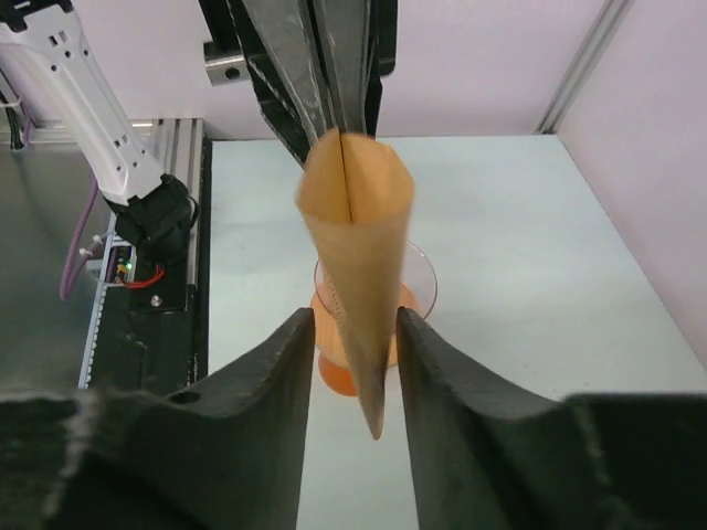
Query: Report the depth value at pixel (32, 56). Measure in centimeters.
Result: 37.8cm.
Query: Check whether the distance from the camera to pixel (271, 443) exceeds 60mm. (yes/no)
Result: Yes.
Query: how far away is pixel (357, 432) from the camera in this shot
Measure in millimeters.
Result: 526mm.
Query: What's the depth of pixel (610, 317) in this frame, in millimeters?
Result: 664mm.
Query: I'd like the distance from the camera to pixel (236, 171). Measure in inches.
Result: 29.6in.
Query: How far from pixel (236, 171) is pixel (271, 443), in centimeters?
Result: 72.8cm.
